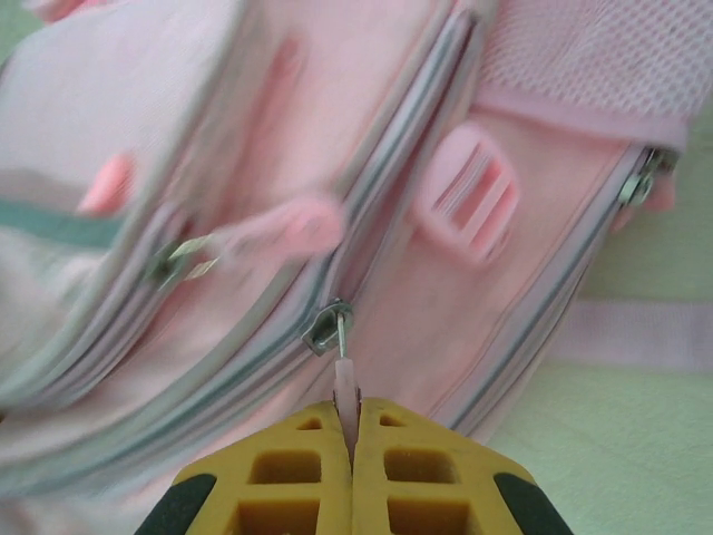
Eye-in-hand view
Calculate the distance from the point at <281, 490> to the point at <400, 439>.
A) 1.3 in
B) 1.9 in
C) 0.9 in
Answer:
C) 0.9 in
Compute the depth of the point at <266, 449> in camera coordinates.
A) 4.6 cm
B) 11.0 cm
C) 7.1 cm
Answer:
C) 7.1 cm
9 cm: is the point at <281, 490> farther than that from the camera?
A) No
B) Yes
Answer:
A) No
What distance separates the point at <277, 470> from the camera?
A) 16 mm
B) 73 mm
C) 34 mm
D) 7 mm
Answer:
B) 73 mm
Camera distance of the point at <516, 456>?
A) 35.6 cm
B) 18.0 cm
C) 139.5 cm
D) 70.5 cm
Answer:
B) 18.0 cm
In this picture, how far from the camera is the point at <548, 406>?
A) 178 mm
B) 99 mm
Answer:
A) 178 mm
